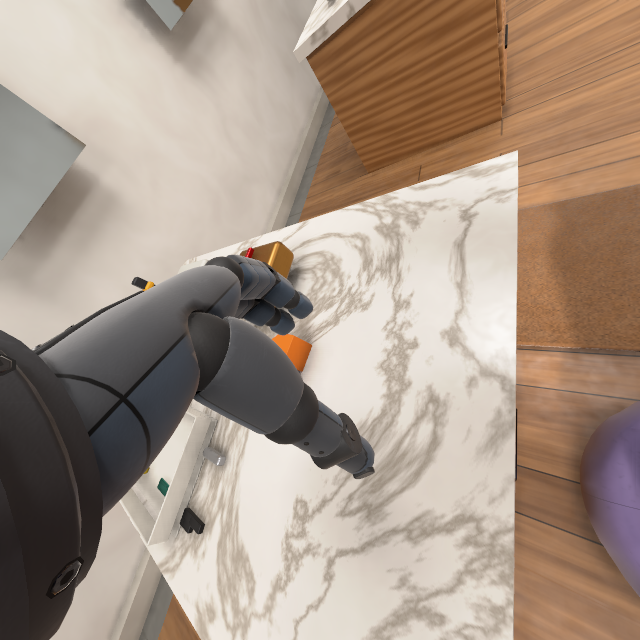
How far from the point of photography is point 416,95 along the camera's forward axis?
1.340m

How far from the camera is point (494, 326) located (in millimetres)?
253

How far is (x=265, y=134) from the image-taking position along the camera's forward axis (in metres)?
2.226

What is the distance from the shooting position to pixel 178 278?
0.081 metres

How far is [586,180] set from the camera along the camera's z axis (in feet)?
3.275

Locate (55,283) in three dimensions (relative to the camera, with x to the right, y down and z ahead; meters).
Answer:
(-1.302, -0.180, 1.225)

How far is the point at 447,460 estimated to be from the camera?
23.3 cm

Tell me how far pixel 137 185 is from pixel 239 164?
32.71 inches

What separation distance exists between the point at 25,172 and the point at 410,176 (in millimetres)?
1905

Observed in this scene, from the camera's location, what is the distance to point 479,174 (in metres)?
0.333

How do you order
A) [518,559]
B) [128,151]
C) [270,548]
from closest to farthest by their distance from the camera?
[270,548] < [518,559] < [128,151]

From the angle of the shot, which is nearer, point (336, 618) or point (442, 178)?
point (336, 618)

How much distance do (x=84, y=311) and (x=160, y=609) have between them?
68.39 inches

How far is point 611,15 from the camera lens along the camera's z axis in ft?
3.978

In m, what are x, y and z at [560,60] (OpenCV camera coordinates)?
(1.237, -1.335, 1.280)

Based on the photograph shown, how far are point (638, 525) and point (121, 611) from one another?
7.801 ft

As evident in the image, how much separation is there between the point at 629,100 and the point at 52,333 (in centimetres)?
276.1

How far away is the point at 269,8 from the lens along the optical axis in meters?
2.256

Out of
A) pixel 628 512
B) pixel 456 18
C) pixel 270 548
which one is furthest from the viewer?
pixel 456 18

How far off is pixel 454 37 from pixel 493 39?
0.537 ft

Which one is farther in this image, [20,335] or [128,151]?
[128,151]

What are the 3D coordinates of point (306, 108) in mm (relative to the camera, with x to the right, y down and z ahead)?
(-144, -2252, 2649)

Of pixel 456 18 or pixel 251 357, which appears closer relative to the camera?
pixel 251 357
